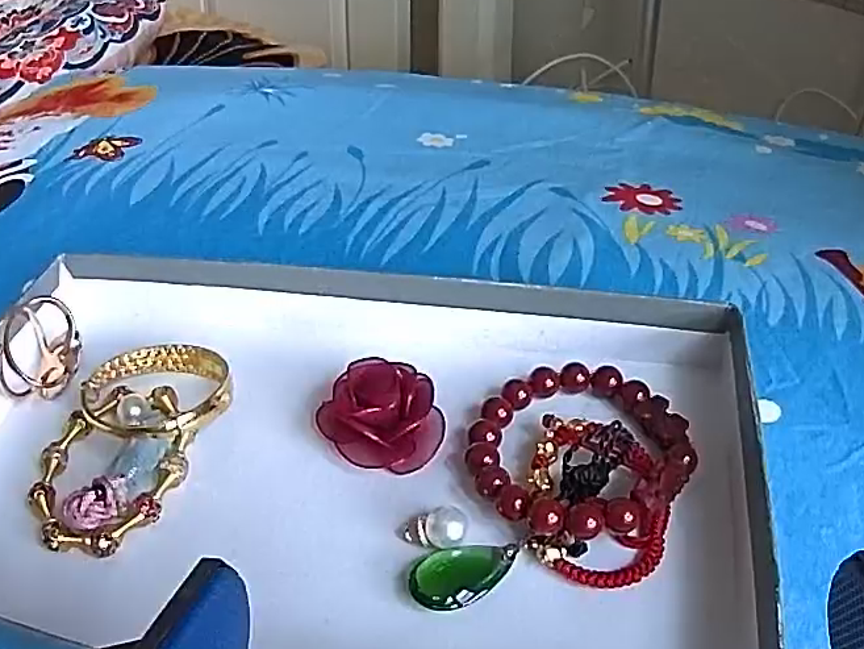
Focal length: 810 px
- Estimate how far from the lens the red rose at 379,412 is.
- ~26.8cm
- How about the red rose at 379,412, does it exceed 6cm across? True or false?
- false
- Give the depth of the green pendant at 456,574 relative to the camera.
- ~23.9cm
